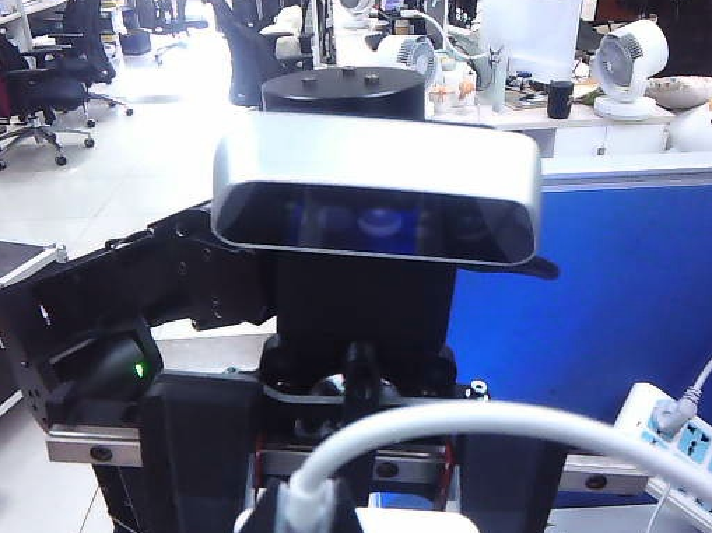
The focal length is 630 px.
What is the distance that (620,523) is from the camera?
2.559 ft

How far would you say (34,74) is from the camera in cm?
369.9

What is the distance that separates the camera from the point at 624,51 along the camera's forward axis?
2.025 meters

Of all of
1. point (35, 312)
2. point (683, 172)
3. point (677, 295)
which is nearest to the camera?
point (35, 312)

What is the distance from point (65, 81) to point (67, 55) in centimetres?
20.8

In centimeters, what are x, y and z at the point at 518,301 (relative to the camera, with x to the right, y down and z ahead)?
(16.5, 3.6, 64.7)

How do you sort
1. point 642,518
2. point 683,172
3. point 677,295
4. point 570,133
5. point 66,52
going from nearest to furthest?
point 683,172 → point 677,295 → point 642,518 → point 570,133 → point 66,52

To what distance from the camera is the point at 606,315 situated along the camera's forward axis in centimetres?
65.8

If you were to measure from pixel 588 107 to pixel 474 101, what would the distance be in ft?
1.272

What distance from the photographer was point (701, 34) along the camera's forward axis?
127.75 inches

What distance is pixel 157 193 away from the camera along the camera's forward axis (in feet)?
10.760

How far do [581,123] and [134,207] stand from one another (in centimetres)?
213.2

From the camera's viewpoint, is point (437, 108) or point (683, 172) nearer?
point (683, 172)

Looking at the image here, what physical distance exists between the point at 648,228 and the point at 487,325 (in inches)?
7.15

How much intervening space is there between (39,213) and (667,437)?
310.7 centimetres

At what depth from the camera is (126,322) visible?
1.383ft

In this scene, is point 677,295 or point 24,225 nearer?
point 677,295

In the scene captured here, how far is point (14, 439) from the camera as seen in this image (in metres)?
1.927

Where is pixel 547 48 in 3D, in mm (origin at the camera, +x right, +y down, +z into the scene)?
(696, -792, 2287)

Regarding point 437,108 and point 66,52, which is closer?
point 437,108

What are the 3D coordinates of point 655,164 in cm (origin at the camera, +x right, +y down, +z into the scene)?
(27.7, -9.5, 58.5)

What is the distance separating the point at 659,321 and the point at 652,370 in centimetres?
6.5

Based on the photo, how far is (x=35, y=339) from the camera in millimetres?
425
